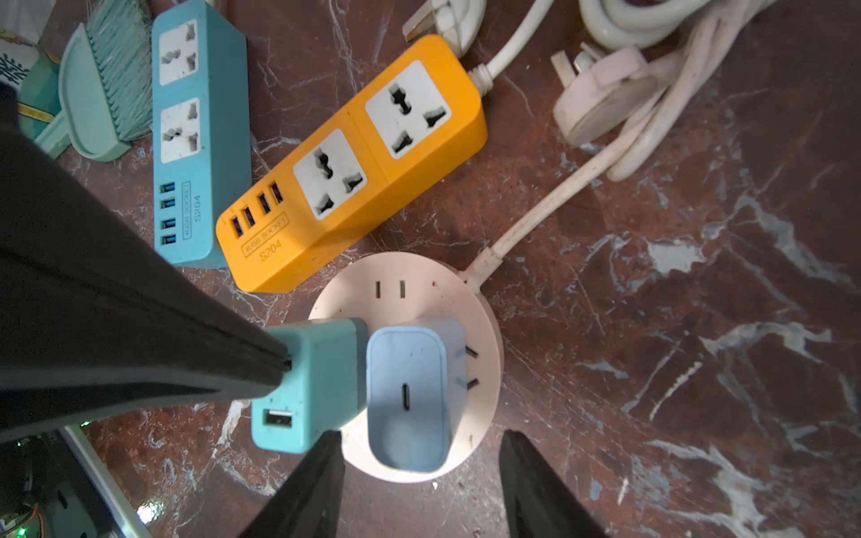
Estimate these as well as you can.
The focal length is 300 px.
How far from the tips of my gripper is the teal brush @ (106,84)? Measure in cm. 35.8
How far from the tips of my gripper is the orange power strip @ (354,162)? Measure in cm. 12.2
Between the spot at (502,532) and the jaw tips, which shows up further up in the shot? the jaw tips
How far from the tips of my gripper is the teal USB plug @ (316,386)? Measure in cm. 4.1
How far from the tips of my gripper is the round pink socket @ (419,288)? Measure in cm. 6.3
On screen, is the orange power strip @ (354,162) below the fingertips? no
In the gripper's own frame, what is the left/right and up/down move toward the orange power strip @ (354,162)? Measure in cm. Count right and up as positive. -3.5, 6.5
